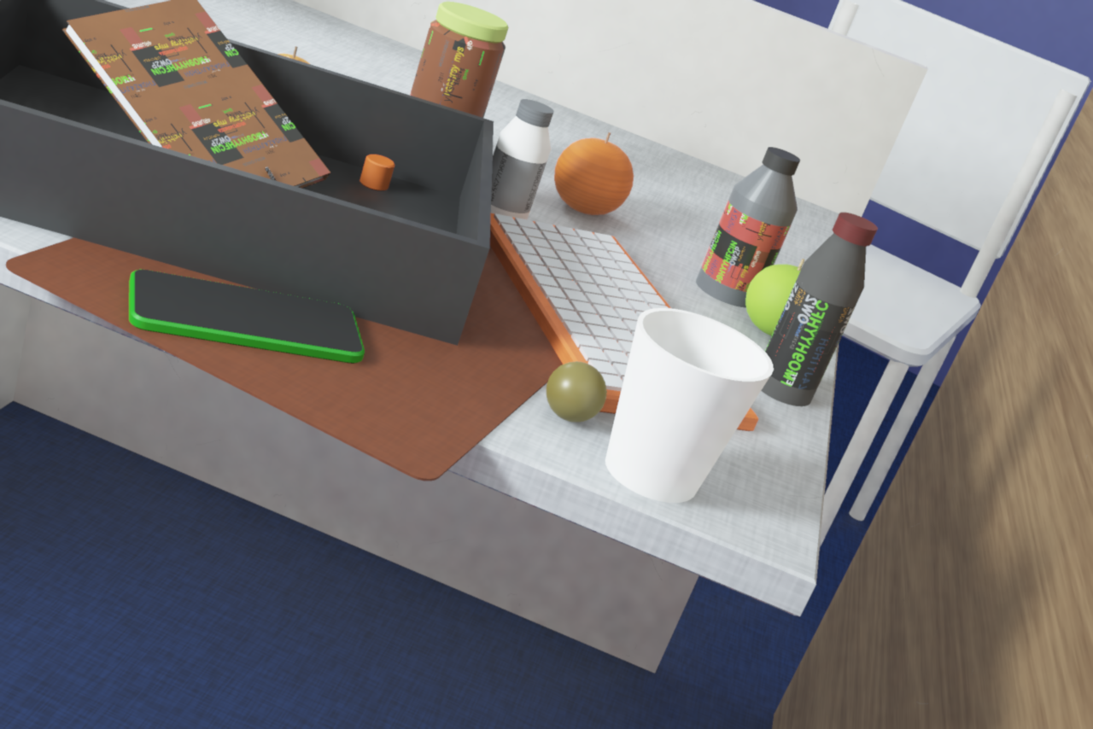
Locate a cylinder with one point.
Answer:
(376, 172)

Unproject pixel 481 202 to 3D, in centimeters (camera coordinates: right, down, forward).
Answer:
(-4.7, -11.7, 98.1)

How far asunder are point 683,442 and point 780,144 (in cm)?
82.8

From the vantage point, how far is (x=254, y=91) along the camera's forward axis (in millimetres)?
1060

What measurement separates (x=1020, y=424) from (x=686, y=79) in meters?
0.573

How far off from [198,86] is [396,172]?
8.26 inches

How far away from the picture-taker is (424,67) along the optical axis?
1.231 metres

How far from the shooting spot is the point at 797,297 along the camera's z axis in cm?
101.2

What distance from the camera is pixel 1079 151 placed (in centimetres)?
142.4

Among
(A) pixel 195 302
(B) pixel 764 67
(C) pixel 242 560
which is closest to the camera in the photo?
(A) pixel 195 302

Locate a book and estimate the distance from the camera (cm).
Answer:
(193, 90), 102.2 cm

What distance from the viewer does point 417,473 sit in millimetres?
774

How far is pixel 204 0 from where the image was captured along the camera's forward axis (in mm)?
1509

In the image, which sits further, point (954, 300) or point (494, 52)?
point (954, 300)

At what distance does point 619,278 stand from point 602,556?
30.43 inches

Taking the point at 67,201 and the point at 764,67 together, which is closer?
the point at 67,201

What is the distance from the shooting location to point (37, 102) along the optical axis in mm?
1076

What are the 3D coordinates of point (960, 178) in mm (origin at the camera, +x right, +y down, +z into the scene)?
(681, -306, 2243)

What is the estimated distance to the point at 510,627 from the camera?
1.844 metres
